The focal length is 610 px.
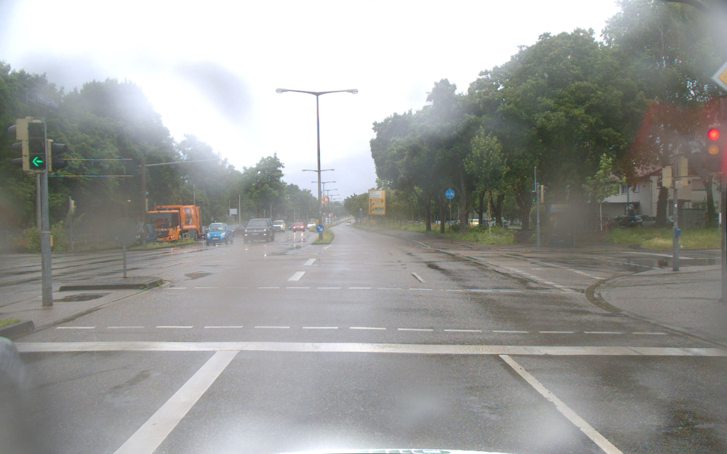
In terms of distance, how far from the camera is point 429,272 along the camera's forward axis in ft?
58.6

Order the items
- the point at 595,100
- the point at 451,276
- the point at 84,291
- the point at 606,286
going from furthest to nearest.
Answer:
the point at 595,100
the point at 451,276
the point at 606,286
the point at 84,291

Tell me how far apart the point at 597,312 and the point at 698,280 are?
6061mm

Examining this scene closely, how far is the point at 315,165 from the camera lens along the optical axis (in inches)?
1637

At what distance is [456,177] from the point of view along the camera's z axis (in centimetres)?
5302

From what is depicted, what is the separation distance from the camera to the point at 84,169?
2648 inches

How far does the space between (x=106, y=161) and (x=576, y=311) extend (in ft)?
223

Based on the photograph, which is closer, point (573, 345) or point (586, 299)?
point (573, 345)

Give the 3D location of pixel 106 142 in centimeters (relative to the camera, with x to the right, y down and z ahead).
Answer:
(-3207, -947, 7468)

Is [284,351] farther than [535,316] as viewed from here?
No

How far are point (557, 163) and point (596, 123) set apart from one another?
5.56 meters

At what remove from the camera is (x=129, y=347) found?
748cm

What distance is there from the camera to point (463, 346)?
769 cm

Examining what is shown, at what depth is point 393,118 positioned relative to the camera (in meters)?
65.2

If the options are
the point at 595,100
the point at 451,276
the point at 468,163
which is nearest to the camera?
the point at 451,276

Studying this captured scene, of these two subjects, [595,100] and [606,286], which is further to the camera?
[595,100]

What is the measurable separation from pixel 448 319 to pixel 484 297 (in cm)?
317

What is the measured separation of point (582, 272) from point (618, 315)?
7.66 metres

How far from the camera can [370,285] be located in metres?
14.2

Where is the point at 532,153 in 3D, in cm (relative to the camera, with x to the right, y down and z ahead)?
(1351, -549, 5071)

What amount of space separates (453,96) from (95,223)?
1834 inches

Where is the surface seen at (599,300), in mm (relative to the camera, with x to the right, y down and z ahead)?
(4820, 1538, 12775)

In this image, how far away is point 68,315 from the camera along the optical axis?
9.98 m
